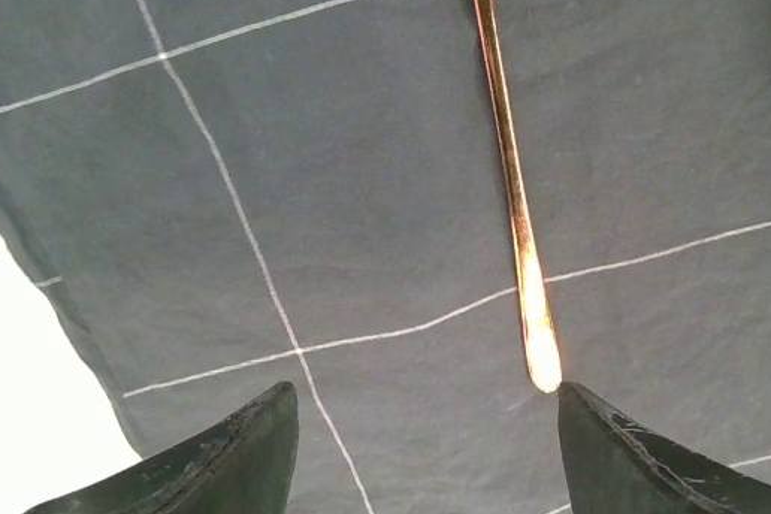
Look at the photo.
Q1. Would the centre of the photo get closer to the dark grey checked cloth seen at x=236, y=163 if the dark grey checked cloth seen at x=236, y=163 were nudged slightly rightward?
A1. Yes.

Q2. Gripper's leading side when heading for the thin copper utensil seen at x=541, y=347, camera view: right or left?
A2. Right.

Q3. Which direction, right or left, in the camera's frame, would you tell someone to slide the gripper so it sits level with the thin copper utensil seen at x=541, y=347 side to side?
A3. Right.

